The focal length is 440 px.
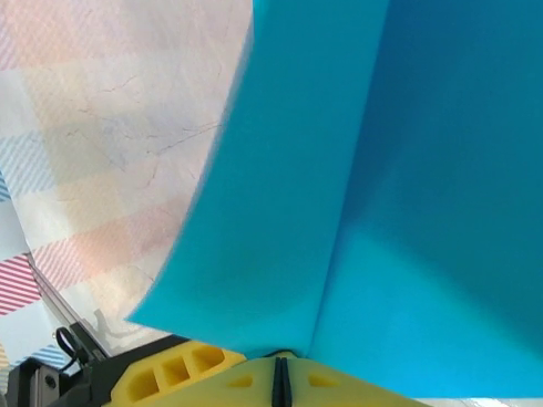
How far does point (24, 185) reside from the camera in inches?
18.49

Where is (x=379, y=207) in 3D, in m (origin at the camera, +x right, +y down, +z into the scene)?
(0.025, 0.001, 0.102)

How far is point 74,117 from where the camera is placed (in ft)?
0.876

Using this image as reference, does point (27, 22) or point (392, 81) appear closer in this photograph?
point (392, 81)

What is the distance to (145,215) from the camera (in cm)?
23.2

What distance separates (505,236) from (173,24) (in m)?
0.126

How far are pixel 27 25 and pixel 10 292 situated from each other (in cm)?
52.1

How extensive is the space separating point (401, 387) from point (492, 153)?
7.1 centimetres

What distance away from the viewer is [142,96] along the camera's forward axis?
188 millimetres

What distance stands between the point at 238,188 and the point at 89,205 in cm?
24.7

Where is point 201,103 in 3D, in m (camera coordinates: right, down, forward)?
(-0.025, -0.036, 0.156)

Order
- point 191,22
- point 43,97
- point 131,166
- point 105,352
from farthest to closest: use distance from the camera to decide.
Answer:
point 105,352
point 43,97
point 131,166
point 191,22

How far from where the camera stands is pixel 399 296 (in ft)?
0.354

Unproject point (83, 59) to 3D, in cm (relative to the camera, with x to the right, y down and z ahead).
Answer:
(-9.6, -7.4, 22.4)

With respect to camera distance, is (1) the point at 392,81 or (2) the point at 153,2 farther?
(2) the point at 153,2

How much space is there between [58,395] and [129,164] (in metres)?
0.112

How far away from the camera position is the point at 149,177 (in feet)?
0.696

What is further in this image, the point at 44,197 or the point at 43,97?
the point at 44,197

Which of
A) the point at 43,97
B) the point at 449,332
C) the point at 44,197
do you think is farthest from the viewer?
the point at 44,197

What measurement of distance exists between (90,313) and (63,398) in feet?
1.038

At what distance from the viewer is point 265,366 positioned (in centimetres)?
8.2

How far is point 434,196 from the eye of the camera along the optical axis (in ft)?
0.306

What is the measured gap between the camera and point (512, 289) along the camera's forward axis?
8.8 centimetres
